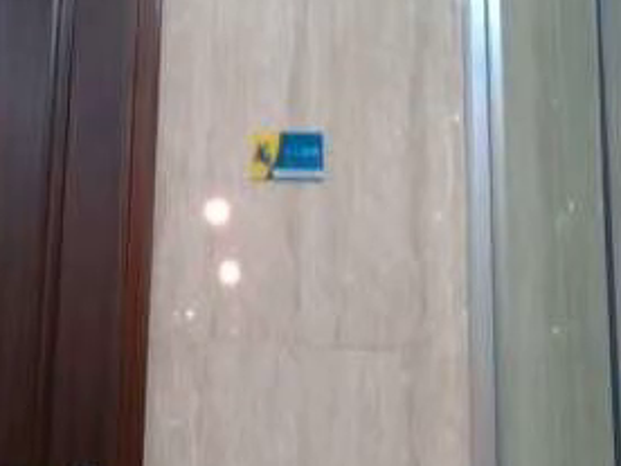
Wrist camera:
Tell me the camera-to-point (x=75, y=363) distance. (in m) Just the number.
1.24
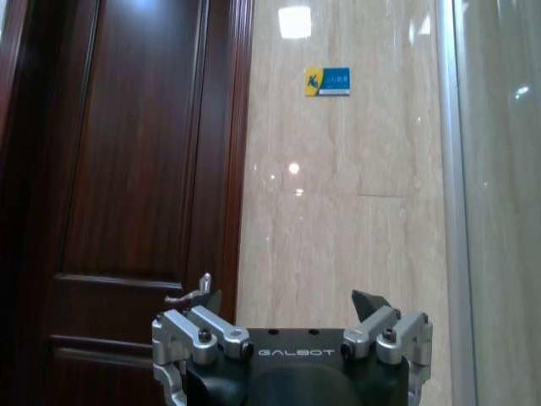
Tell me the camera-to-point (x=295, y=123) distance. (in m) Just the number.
0.76
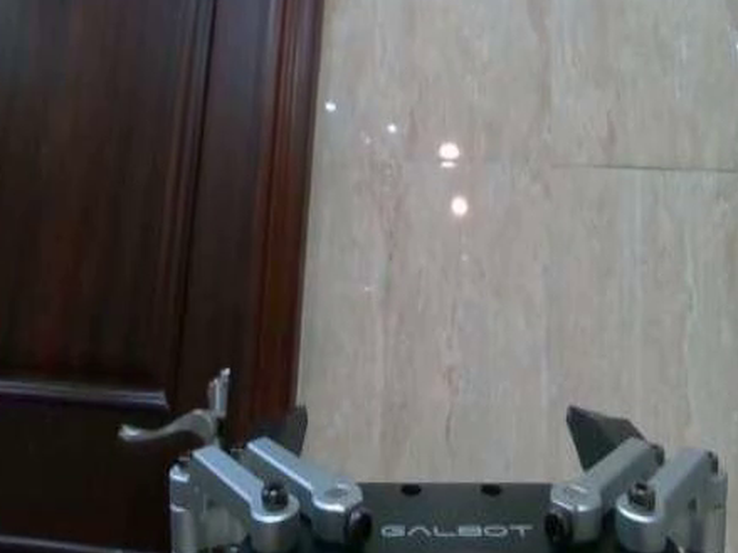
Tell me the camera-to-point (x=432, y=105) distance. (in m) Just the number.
0.57
